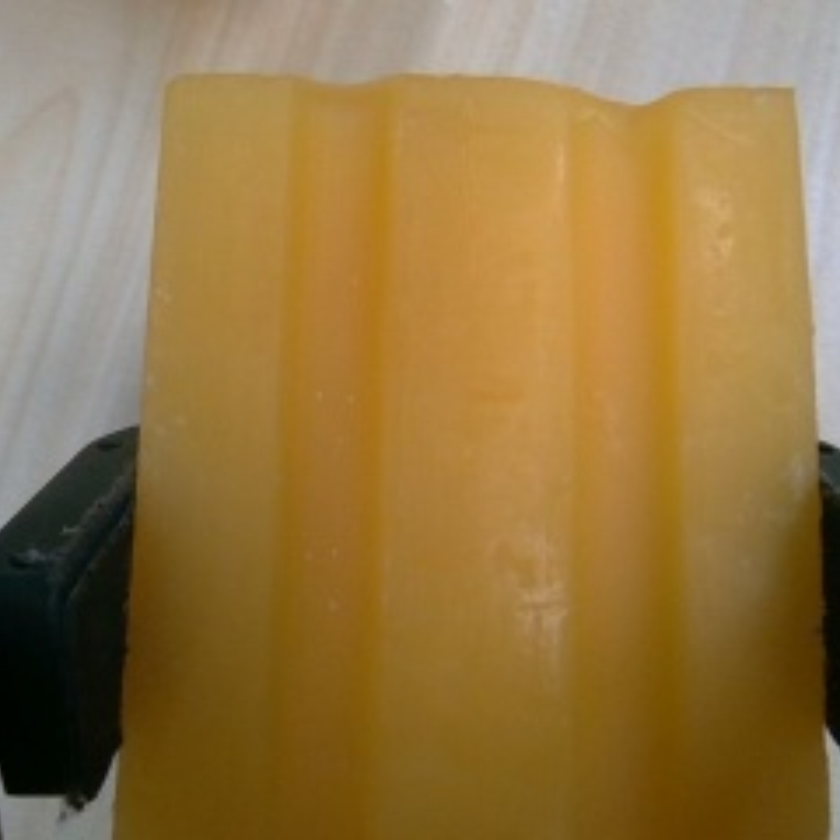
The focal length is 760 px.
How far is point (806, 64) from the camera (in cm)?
15.1
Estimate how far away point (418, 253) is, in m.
0.077
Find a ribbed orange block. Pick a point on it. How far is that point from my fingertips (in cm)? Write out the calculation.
Where the fingertips would meet: pixel (449, 470), depth ≈ 11.4 cm
Ribbed orange block: pixel (467, 474), depth ≈ 7.4 cm
Ahead = object depth − fingertip depth = 7.4 − 11.4 = -4.0 cm
Right of the fingertips ≈ -0.2 cm
Down from the fingertips ≈ -0.2 cm
Distance = √(ahead² + right² + down²) = √((-4.0)² + (-0.2)² + (-0.2)²) = 4.0 cm
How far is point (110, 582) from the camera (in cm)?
7.3
